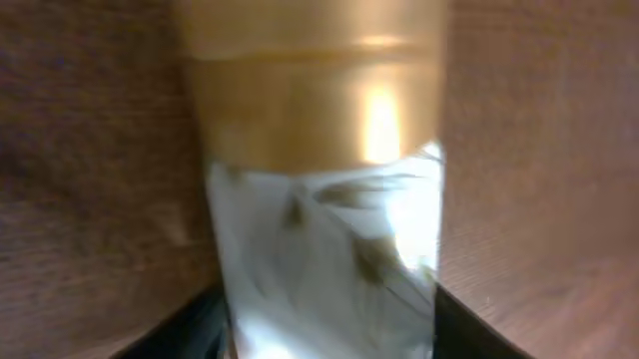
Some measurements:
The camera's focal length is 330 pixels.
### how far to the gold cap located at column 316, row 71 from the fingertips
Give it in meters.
0.064

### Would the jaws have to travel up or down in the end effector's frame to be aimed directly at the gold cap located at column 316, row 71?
up

